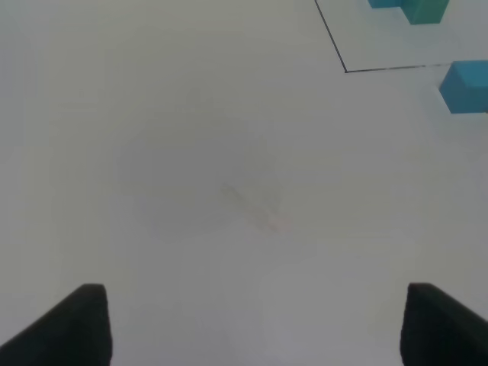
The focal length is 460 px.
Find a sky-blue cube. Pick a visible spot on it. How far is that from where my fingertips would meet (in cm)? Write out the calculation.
Where the fingertips would meet: at (260, 298), depth ~ 12.4 cm
Sky-blue cube: at (465, 86), depth ~ 48.7 cm
Forward = object depth - fingertip depth = 48.7 - 12.4 = 36.3 cm
Right of the fingertips ~ 22.3 cm
Down from the fingertips ~ -13.4 cm
Distance = sqrt(forward**2 + right**2 + down**2) = sqrt(36.3**2 + 22.3**2 + (-13.4)**2) = 44.7 cm
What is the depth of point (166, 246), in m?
0.38
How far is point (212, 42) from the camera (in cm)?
53.9
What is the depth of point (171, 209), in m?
0.40
